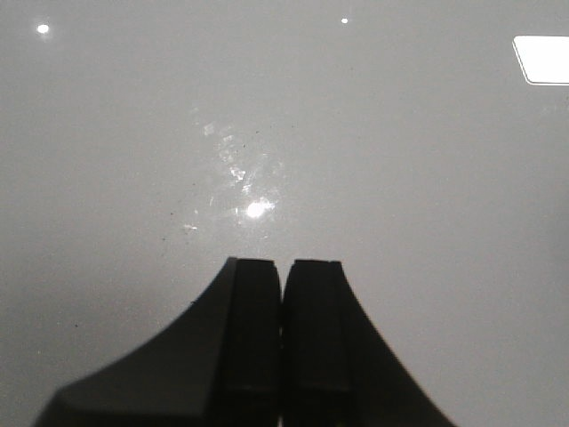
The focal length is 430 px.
distance the point at (44, 62) and the point at (250, 166)
Report lengths in cm. Return JSON.
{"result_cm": 22.9}
distance the point at (256, 291) and the point at (270, 243)
Report lengths in cm. Return JSON.
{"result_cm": 21.0}
distance the point at (270, 293) and the point at (231, 355)
Report lengths in cm. Return JSON.
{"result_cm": 2.2}
Which is the closer of the two, the point at (44, 62) or the point at (270, 293)? Return JSON.
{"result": "point at (270, 293)"}
I'm trying to figure out how much farther back the point at (270, 243) is than the point at (256, 291). Any idea? Report lengths in cm. Return JSON.
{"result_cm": 21.0}
Is the point at (231, 355) further away from the camera than the point at (273, 175)? Return JSON.
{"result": false}
I want to know how far the point at (250, 166) is from the camera. Report lengths in cm. Return JSON.
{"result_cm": 34.5}
